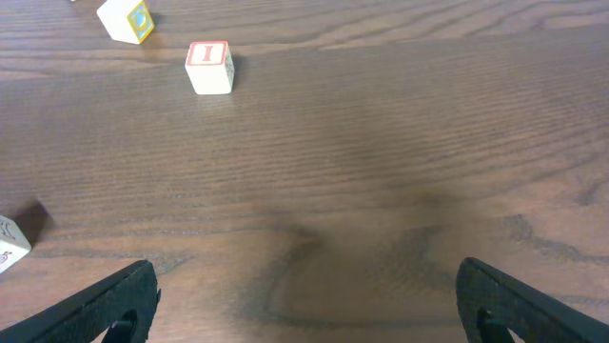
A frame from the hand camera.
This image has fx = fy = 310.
Relative to the jaws, the side-to-side position of the white block at (210, 68) is 7.0 centimetres left.
To be level with the white block at (210, 68), the gripper must still advance 17.4 centimetres.
In this camera frame, the fingers aim at the white block at (210, 68) once they move up.
